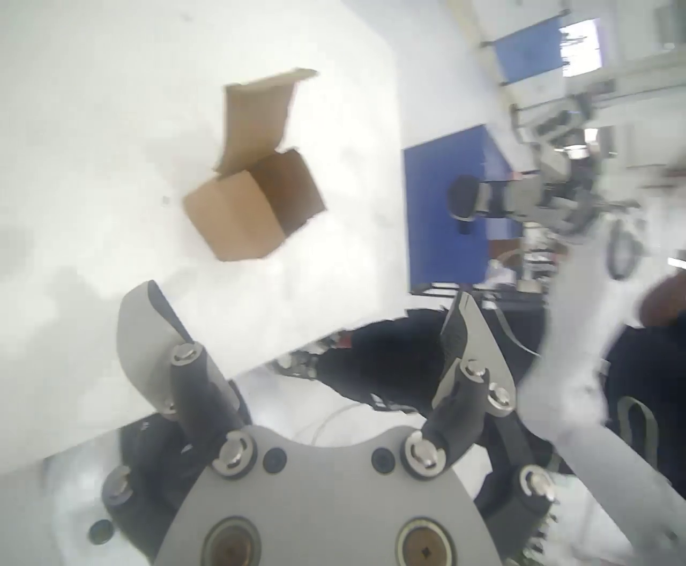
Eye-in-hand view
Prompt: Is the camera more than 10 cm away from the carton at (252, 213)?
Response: yes

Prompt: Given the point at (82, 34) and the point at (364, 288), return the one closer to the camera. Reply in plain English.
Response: The nearer one is the point at (82, 34).

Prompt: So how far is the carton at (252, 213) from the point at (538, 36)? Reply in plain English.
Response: Roughly 530.3 cm in a straight line.

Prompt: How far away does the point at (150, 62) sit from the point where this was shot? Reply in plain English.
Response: It's 23.7 cm away.

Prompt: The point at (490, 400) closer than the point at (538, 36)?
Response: yes

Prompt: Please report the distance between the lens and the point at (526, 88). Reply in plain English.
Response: 418.1 cm from the camera.

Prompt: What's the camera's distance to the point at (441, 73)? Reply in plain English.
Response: Roughly 250.7 cm.

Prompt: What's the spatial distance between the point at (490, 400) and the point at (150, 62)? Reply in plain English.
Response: Best guess: 38.1 cm.

